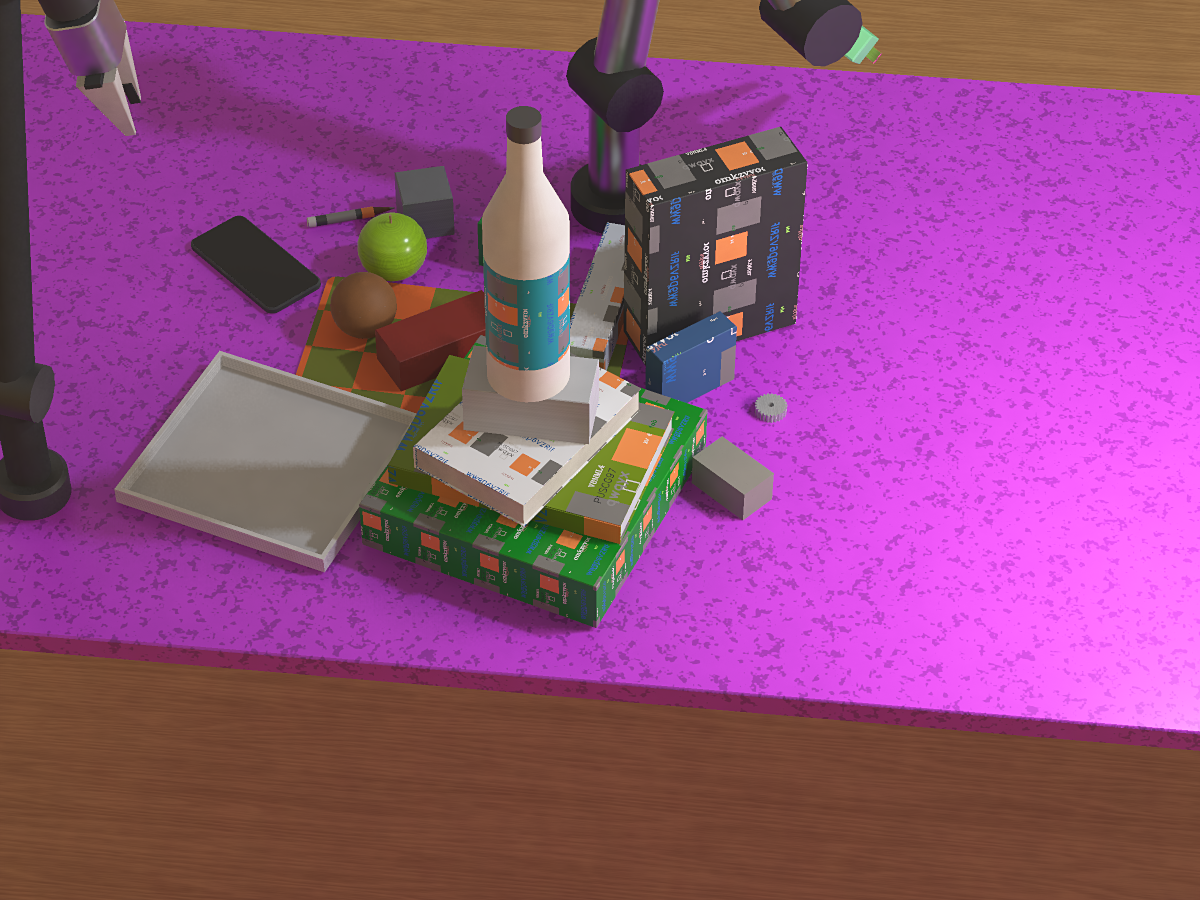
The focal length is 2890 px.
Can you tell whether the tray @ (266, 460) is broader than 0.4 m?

no

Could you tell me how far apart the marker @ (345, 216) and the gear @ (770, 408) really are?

roughly 0.52 m

